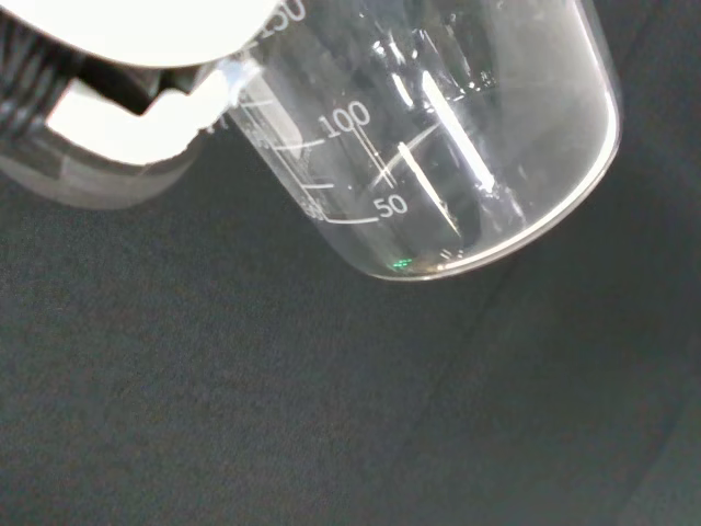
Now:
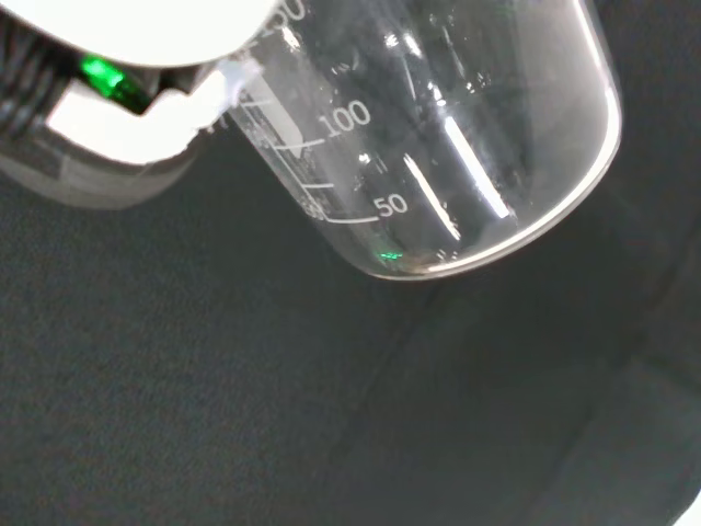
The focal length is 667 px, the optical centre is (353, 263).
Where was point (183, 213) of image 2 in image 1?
[228, 218]
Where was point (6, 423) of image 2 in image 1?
[66, 431]
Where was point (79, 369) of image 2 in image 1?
[134, 378]
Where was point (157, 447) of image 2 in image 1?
[216, 456]
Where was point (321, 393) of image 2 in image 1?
[383, 401]
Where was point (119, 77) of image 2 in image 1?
moved
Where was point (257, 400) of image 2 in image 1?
[316, 408]
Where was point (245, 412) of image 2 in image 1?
[304, 420]
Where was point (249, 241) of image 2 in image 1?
[297, 245]
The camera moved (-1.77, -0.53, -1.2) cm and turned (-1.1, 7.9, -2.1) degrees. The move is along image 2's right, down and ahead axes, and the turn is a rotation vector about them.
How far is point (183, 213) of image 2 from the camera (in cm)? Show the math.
In image 1: (228, 218)
Lens distortion: small
Corrected for the turn = (228, 218) rotated by (1.1, -7.9, 2.1) degrees = (131, 197)
Parallax in x = 131 - 183 = -52 px
Pixels from centre = 131 - 353 = -222 px
Depth = (focal length * move right - pixels from centre * move ahead) / parallax = (667 * (-1.77) - (-222) * (-1.2)) / (-52) = (-1180.59 - 266.4) / (-52) = -1446.99 / (-52) = 27.8 cm
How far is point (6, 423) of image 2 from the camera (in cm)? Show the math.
In image 1: (66, 431)
Lens distortion: small
Corrected for the turn = (66, 431) rotated by (1.1, -7.9, 2.1) degrees = (-55, 416)
Parallax in x = -55 - 6 = -61 px
Pixels from centre = -55 - 353 = -408 px
Depth = (focal length * move right - pixels from centre * move ahead) / parallax = (667 * (-1.77) - (-408) * (-1.2)) / (-61) = (-1180.59 - 489.6) / (-61) = -1670.19 / (-61) = 27.4 cm
